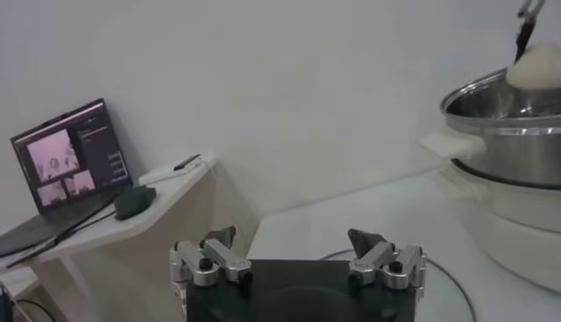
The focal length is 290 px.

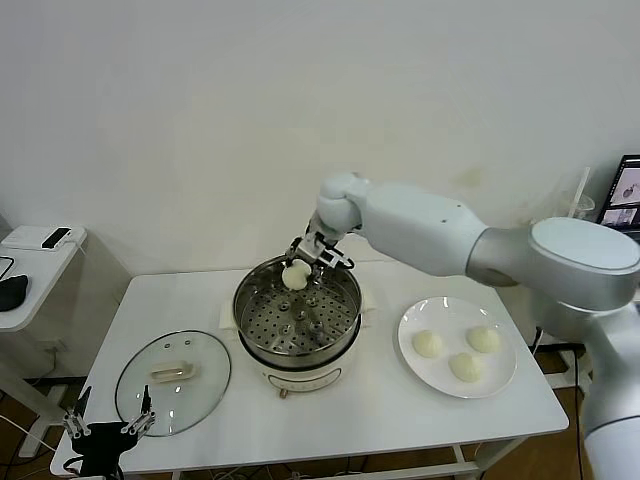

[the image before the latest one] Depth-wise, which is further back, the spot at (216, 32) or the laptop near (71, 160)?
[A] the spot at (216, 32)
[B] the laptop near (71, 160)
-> B
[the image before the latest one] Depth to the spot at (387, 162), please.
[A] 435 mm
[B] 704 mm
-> B
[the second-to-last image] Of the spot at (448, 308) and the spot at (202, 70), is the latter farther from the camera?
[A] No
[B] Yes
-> B
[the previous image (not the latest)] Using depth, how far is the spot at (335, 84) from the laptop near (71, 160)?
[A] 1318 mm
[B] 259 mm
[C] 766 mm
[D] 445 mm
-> C
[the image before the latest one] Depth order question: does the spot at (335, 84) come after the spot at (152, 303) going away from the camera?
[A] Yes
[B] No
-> B
